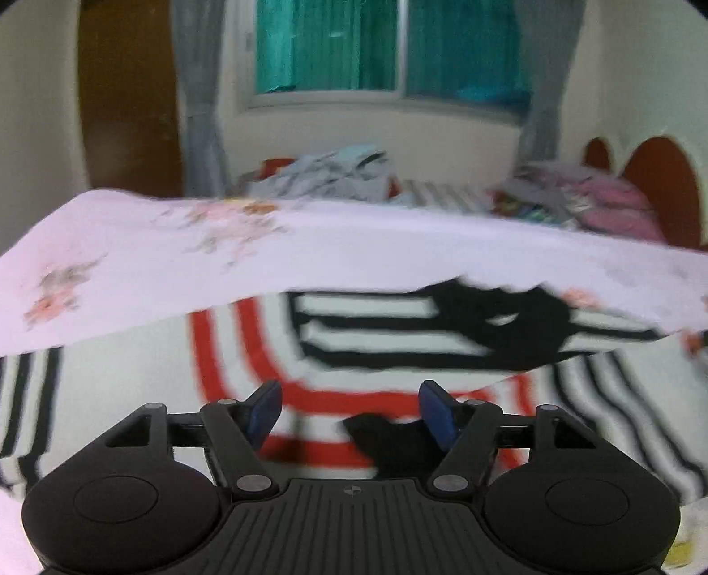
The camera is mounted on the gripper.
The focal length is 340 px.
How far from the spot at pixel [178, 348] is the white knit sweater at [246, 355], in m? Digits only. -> 0.056
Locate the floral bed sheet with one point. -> [308, 247]
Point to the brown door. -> [125, 95]
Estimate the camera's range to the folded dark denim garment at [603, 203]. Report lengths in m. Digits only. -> not in the image
